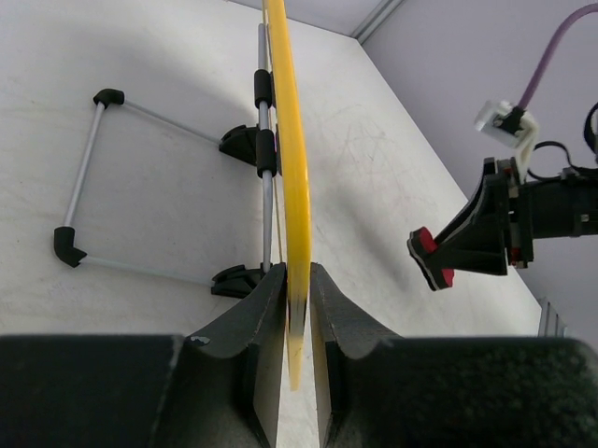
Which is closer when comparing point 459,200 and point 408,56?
point 459,200

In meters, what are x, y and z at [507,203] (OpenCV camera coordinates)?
(0.186, -0.023, 0.329)

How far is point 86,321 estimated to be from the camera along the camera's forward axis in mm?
210

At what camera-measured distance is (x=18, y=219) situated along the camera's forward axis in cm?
21.3

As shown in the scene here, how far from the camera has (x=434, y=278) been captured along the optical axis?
407 mm

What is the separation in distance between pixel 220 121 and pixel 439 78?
0.61 meters

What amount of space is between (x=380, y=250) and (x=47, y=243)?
342mm

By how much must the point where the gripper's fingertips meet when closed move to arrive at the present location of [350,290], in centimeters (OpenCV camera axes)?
(5.2, 4.5, 22.8)

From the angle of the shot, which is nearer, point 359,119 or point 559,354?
point 559,354

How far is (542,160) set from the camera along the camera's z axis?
2.369 ft

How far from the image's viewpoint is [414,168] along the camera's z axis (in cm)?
65.9

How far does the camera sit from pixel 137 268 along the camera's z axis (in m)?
0.24

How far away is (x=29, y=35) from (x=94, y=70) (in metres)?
0.05

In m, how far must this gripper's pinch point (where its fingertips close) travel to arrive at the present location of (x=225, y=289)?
0.14

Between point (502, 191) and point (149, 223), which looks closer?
point (149, 223)

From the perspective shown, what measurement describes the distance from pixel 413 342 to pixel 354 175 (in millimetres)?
479

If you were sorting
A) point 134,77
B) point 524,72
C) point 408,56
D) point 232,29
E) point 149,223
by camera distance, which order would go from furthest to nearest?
point 408,56, point 524,72, point 232,29, point 134,77, point 149,223

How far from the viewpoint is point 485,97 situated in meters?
0.75

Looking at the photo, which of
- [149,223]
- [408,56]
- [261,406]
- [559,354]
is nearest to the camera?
[559,354]

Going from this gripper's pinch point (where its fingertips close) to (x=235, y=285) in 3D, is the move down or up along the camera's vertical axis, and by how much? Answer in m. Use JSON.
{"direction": "down", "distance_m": 0.024}

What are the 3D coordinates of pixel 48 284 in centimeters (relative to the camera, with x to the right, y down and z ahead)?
(-14.4, 3.1, 20.7)

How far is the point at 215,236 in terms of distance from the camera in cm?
29.8

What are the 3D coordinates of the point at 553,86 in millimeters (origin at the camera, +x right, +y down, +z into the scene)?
(474, -270, 682)

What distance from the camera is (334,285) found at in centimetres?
11.9

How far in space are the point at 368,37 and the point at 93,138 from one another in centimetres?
76.4

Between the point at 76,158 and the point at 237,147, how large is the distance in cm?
14.1

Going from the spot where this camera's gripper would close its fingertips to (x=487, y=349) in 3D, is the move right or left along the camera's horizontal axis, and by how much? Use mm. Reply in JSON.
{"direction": "right", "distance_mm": 19}
